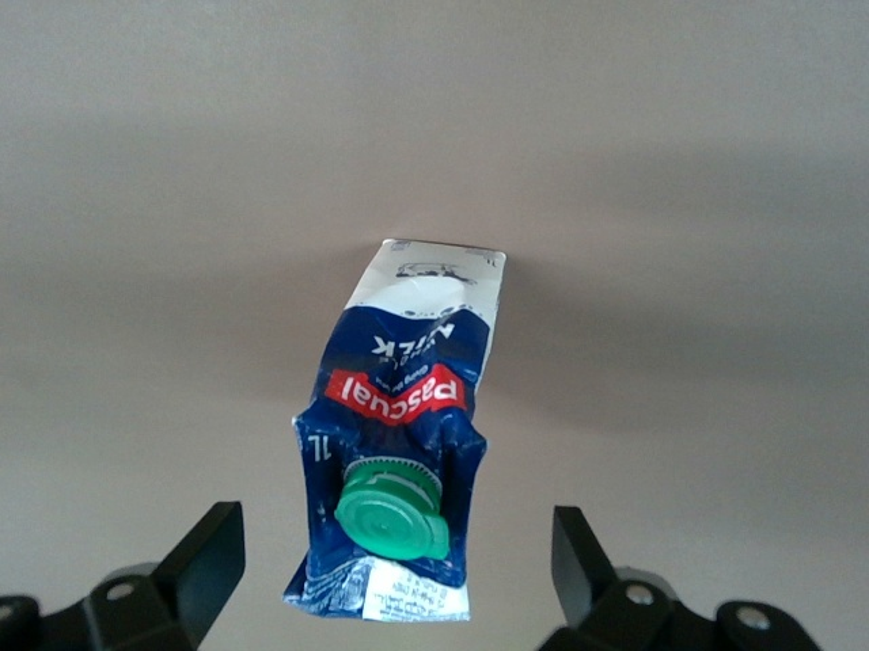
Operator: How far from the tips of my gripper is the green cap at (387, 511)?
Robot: 0.017 metres in a straight line.
